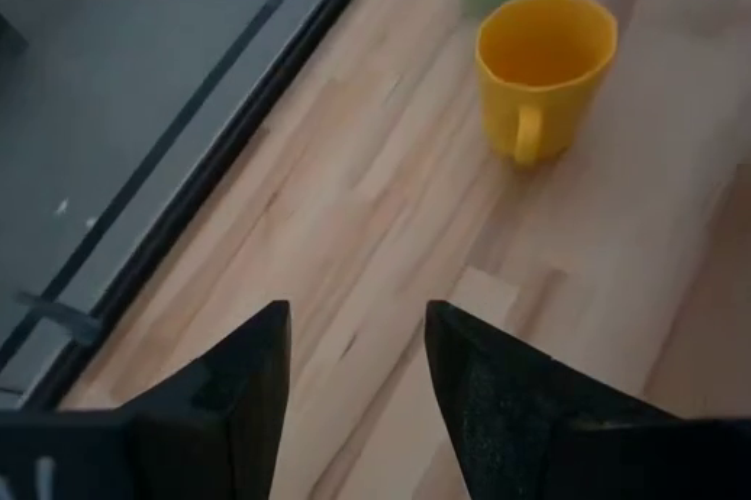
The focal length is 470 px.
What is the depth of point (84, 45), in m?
2.12
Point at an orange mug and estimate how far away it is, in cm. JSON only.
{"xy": [544, 63], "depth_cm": 36.2}
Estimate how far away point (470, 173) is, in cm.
39.3
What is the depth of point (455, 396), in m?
0.09
